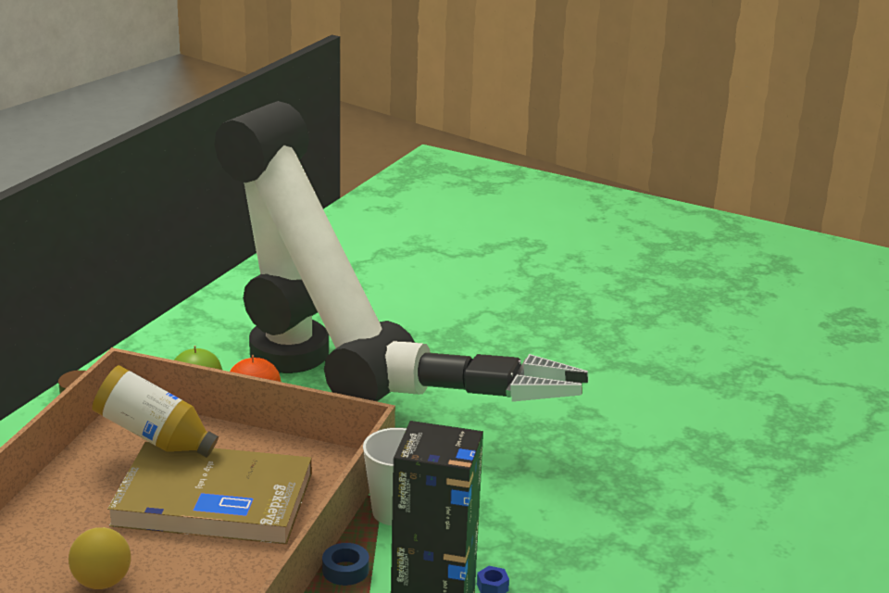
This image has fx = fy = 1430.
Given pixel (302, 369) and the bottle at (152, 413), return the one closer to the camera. the bottle at (152, 413)
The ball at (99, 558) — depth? approx. 1.53m
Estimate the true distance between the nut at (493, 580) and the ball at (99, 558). approx. 0.43m
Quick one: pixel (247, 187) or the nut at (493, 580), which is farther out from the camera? pixel (247, 187)
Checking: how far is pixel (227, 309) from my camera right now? approx. 2.16m
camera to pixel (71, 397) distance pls approx. 1.80m
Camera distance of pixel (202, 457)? approx. 1.76m
